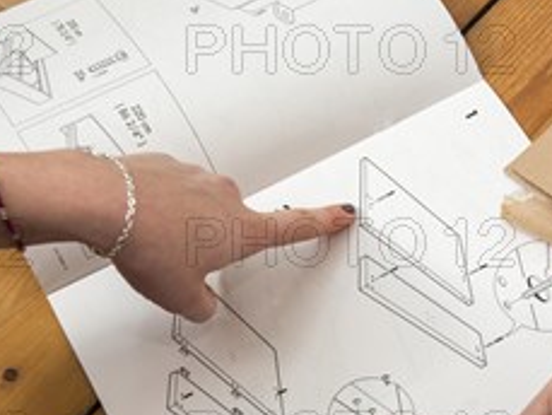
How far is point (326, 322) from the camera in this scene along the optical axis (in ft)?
2.15

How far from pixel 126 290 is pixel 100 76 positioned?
15 cm

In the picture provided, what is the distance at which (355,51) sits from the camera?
28.6 inches

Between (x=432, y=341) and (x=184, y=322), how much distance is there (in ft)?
0.49

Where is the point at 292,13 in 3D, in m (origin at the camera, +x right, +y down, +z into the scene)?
(0.01, -0.13, 0.75)

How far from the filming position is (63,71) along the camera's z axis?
744 millimetres

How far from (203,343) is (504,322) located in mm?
179

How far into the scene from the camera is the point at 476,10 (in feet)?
2.47

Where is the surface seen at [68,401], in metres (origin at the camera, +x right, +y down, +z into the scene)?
(-0.12, 0.11, 0.65)

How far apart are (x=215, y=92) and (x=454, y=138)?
0.15 meters

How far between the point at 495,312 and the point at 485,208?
70 mm

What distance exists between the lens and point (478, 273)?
660mm

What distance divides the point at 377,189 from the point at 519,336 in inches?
5.2

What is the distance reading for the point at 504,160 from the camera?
0.69 metres

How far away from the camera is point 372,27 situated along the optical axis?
0.73m

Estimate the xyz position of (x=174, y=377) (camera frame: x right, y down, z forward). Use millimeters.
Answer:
(-59, 99, 650)

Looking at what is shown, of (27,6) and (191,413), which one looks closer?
(191,413)

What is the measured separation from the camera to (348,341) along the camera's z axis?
65cm

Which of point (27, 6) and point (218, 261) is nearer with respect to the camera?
point (218, 261)

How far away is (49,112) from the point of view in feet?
2.40
